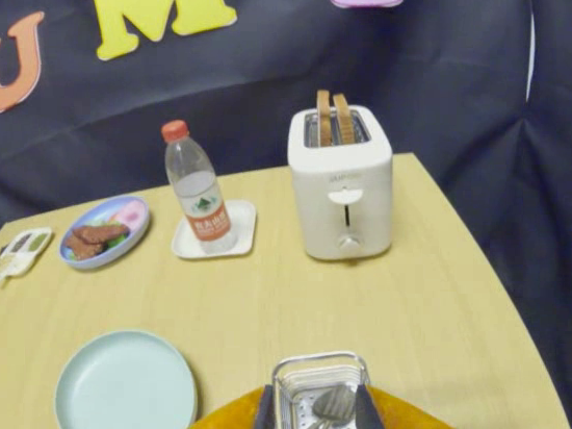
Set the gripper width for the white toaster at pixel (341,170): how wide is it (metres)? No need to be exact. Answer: 0.11 metres
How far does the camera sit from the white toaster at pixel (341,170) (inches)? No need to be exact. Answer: 14 inches
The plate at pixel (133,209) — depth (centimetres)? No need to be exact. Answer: 60 centimetres
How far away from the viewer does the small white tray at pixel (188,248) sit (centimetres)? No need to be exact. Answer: 51 centimetres
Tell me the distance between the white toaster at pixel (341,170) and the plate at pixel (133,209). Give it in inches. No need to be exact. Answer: 19 inches
